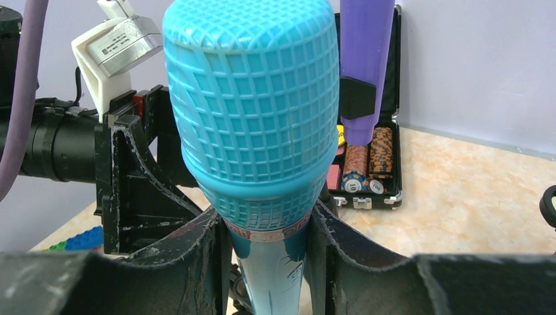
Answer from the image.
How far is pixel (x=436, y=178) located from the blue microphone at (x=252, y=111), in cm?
50.9 centimeters

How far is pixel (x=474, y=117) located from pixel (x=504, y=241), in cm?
25.2 centimeters

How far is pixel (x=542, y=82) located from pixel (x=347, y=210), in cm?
36.3 centimeters

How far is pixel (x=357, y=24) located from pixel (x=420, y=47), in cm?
41.6 centimeters

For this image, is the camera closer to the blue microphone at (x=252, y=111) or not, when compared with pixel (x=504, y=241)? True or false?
True

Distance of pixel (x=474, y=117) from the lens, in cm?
53.5 centimeters

